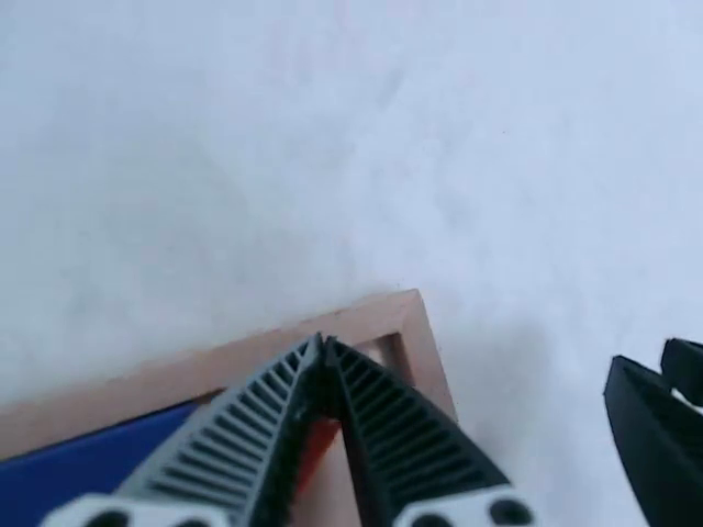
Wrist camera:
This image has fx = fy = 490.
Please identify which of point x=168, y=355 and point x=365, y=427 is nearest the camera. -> Point x=365, y=427.
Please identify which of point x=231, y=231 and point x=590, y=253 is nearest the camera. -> Point x=231, y=231.
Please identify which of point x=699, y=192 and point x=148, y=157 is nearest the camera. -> Point x=148, y=157.
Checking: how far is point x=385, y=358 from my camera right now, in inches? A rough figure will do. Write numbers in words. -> Five inches.
